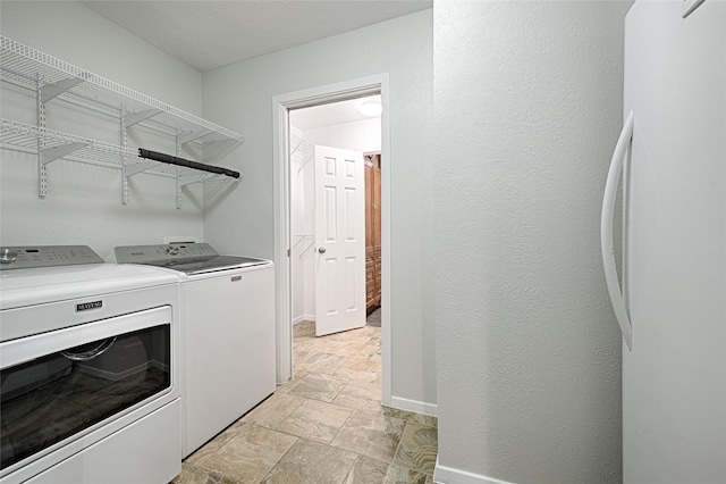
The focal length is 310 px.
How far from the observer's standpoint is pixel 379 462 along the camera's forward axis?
1.55 metres

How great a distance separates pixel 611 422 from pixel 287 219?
2123 millimetres

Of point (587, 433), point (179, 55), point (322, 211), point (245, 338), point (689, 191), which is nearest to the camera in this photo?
point (689, 191)

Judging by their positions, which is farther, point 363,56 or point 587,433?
point 363,56

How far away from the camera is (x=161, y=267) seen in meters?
1.68

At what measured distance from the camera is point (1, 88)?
1.53 metres

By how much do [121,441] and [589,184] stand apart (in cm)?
205

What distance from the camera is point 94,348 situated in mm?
1196

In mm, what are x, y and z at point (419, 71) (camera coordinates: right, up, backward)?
(346, 1053, -1939)

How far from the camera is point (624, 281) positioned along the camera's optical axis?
0.90 meters

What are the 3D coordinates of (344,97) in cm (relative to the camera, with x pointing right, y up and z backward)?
(-13, 101, -219)

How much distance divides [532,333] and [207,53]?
109 inches

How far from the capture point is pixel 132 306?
4.25 feet

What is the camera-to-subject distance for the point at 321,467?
4.99 feet

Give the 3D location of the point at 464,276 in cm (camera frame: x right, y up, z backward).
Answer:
(43, -15, -133)

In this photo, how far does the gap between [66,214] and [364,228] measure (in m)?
2.75

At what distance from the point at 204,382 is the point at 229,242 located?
1.15 m

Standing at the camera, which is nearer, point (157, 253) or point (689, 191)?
point (689, 191)

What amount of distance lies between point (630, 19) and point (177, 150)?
266cm

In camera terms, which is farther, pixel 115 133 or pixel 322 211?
pixel 322 211

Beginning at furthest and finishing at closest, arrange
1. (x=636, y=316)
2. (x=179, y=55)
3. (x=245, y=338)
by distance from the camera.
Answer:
(x=179, y=55) > (x=245, y=338) > (x=636, y=316)

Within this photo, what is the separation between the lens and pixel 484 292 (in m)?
1.30

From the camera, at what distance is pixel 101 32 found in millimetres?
1927
